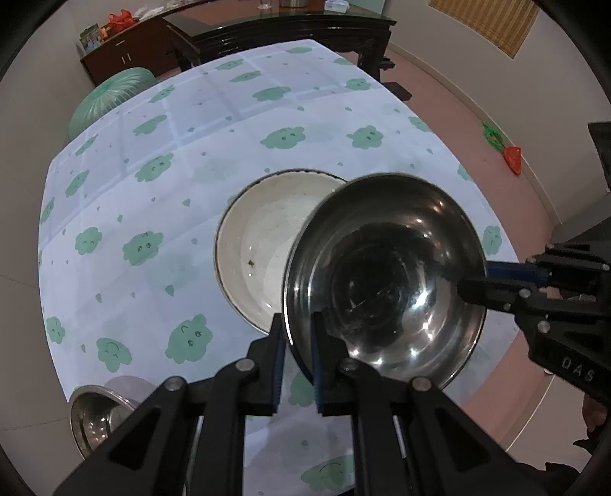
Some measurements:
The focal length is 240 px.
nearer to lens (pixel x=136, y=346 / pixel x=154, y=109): Pixel x=136, y=346
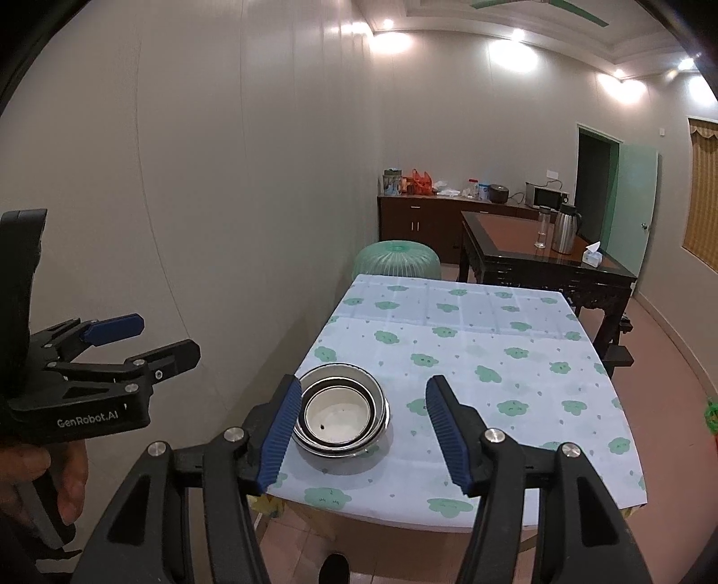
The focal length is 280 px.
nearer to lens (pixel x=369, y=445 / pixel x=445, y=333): Pixel x=369, y=445
